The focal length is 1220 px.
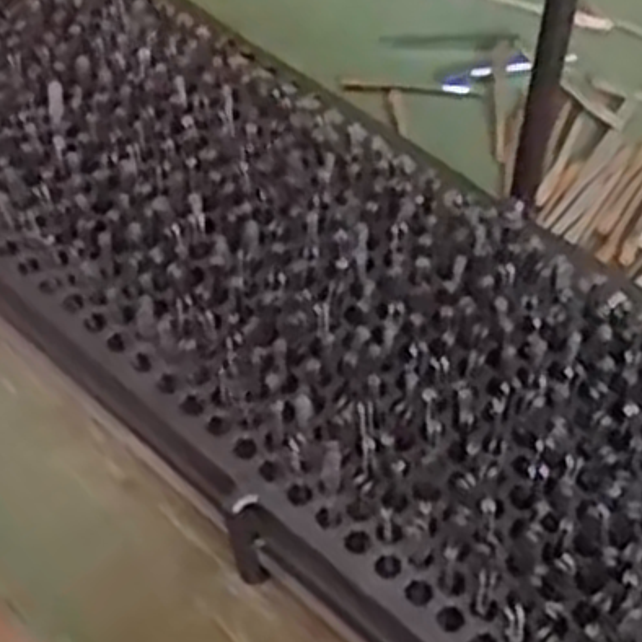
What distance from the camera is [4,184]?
43.7 cm

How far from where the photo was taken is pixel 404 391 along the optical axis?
0.391 meters

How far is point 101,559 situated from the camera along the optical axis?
449 millimetres

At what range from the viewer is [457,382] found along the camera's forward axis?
1.285ft

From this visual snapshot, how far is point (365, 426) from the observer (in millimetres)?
386

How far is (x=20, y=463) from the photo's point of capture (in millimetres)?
475

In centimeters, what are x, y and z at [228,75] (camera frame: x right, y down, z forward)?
(-3.6, -9.5, 46.8)

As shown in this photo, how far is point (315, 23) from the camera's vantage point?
25.43 inches

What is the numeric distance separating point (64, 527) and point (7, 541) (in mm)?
21

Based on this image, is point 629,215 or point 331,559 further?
point 629,215

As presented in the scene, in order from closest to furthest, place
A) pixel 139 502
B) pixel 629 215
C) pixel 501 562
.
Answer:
pixel 501 562 < pixel 139 502 < pixel 629 215

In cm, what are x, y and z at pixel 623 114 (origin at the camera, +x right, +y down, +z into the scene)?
(13.8, -9.4, 55.2)

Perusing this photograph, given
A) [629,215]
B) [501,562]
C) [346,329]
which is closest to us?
[501,562]

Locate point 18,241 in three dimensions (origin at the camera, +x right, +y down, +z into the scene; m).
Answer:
(-0.109, -0.029, 0.437)

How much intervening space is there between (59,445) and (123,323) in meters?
0.080

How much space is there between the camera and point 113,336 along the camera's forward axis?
41.5 cm

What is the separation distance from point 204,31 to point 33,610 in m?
0.229

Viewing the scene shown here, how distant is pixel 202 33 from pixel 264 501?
0.653ft

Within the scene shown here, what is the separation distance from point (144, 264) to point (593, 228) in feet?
0.666

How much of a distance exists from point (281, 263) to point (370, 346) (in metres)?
0.046

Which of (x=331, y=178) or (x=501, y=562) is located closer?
(x=501, y=562)

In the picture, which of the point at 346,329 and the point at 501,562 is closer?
the point at 501,562

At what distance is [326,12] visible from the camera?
643 millimetres
